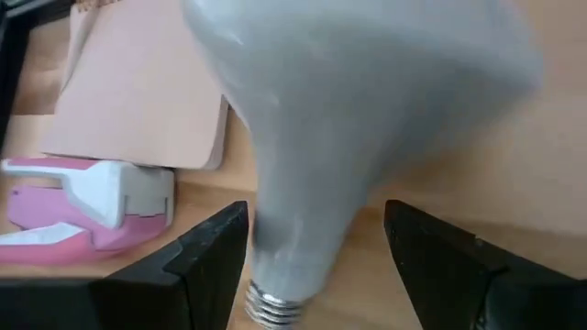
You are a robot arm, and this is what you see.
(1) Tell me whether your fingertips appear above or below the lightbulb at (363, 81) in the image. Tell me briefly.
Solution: In the image, the fingertips are below the lightbulb at (363, 81).
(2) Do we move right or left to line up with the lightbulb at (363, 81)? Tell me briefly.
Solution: Measured against the claw, the lightbulb at (363, 81) lies right.
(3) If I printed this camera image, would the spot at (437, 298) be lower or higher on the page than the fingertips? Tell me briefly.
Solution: The spot at (437, 298) is lower in the camera image.
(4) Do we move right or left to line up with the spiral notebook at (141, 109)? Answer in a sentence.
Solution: Measured against the claw, the spiral notebook at (141, 109) lies left.
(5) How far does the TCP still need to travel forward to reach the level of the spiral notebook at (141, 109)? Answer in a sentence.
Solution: Along where the gripper points, the separation between its tips and the spiral notebook at (141, 109) is 0.084 meters.
